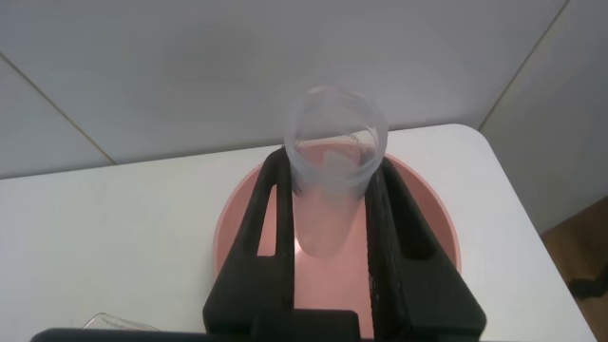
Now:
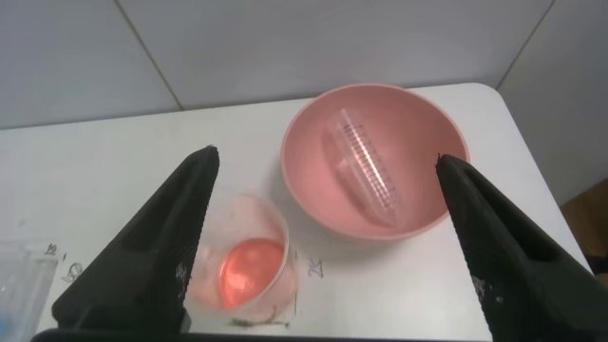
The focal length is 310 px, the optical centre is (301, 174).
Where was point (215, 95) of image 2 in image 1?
[150, 147]
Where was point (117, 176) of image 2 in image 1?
[20, 256]
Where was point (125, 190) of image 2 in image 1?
[29, 276]
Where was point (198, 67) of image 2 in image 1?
[122, 118]
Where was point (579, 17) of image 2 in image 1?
[570, 53]
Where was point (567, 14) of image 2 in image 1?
[556, 50]
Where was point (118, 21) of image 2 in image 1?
[0, 67]
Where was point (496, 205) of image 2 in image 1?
on the gripper
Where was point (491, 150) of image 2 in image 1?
[481, 208]
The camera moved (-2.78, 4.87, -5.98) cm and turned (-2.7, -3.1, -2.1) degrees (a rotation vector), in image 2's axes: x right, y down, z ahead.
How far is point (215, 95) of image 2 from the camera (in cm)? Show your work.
Match in image 1: (150, 147)
Lens distortion: small
Corrected for the turn = (150, 147) rotated by (2.7, 3.1, 2.1) degrees = (171, 128)
Shift in x = 171 - 215 = -44 px
Pixels from centre = 171 - 301 = -130 px
Depth = (focal length · move right - pixels from centre · move ahead) / shift = (310 · (-2.78) - (-130) · (-5.98)) / (-44) = (-861.8 - 777.4) / (-44) = -1639.2 / (-44) = 37.3 cm
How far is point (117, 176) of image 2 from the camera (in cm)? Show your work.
Match in image 1: (20, 256)
Lens distortion: small
Corrected for the turn = (20, 256) rotated by (2.7, 3.1, 2.1) degrees = (49, 228)
Shift in x = 49 - 117 = -68 px
Pixels from centre = 49 - 301 = -252 px
Depth = (focal length · move right - pixels from centre · move ahead) / shift = (310 · (-2.78) - (-252) · (-5.98)) / (-68) = (-861.8 - 1506.96) / (-68) = -2368.76 / (-68) = 34.8 cm
